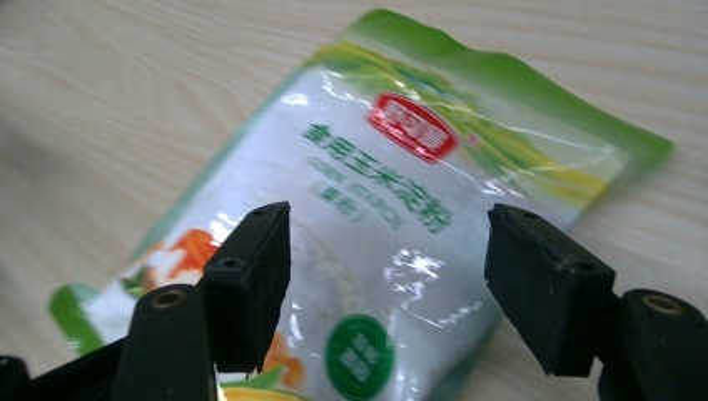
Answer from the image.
[request] what depth is the packet seen at (401, 226) at
Roughly is fine.
[reply] about 0.14 m
[request] What's the camera depth reading for the spot at (703, 259)? Roughly is fine.
[reply] about 0.12 m
[request] Need depth of the spot at (299, 20) from the camera. Roughly is fine.
[reply] about 0.21 m
